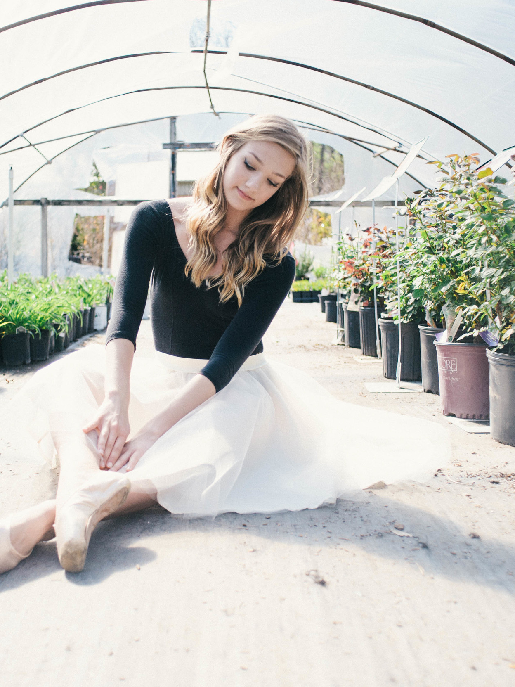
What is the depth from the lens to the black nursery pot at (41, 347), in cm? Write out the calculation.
Edges: (42, 330), (42, 360)
True size across the line of sight ≈ 26.5 cm
Apparent size = 360 - 330 = 30 px
Focal length ≈ 620 px
Depth = focal length × true size / apparent size = 620 × 26.5 / 30 = 547.7 cm
